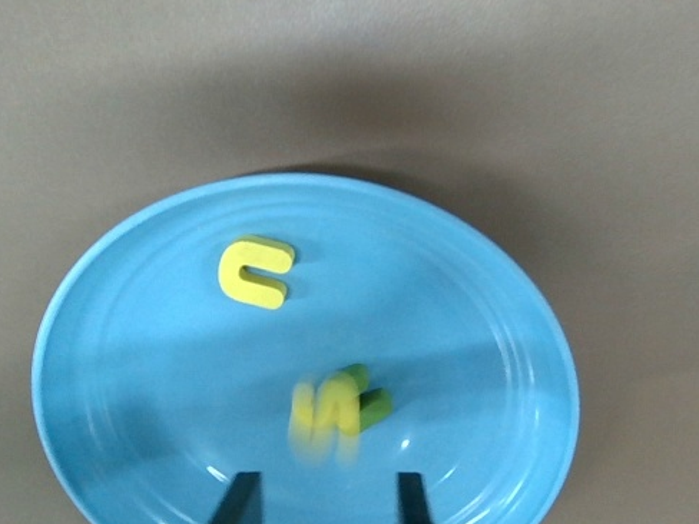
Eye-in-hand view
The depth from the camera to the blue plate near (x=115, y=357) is 20.5 cm.
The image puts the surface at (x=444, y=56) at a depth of 17.5 cm.
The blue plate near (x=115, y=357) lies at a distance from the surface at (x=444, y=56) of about 15.6 cm.
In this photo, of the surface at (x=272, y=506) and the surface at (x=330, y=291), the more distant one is the surface at (x=272, y=506).
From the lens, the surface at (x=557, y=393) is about 19.5 cm away.
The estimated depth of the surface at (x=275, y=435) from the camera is 22.1 cm.
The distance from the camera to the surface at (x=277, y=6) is 17.1 cm.
